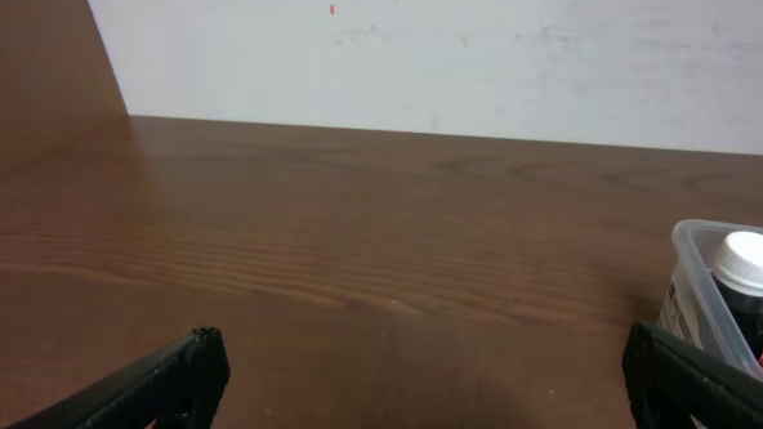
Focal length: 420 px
**Question:** I need to know whether the white cap at (752, 260) is less than 300 millimetres from the hand's fingertips. Return a boolean.
**Answer:** true

